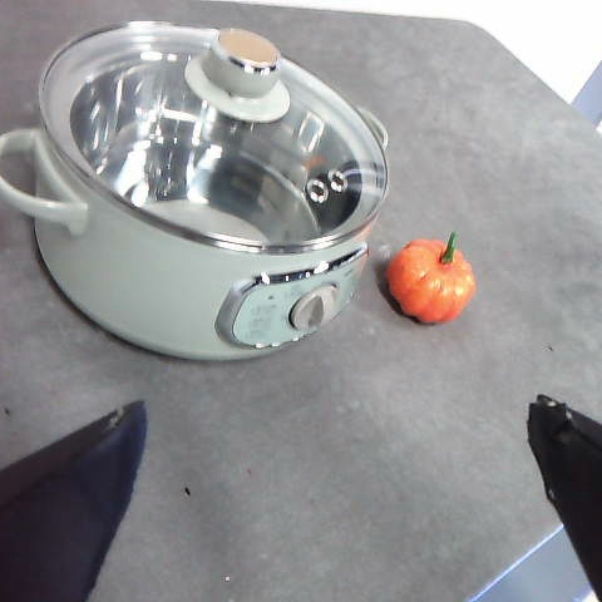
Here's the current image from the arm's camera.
- Please give the horizontal and the vertical move that line up the jaws with the lid near (137, 116). Write numbers in words.
- Left sixteen centimetres and up five centimetres.
- Distance the end effector must still advance to draw even with the lid near (137, 116)? Write numbers in words.
- Thirty-five centimetres.
- Forward gap along the tool axis between gripper tips and the pot near (203, 206)? Write numbers in words.
- Forty-one centimetres.
- How far is the orange pumpkin near (429, 276) from the end of the gripper fingers? Write numbers in words.
- Forty centimetres.
- What side-to-side motion aligns the claw with the pot near (203, 206)? Write numbers in words.
- Left thirteen centimetres.
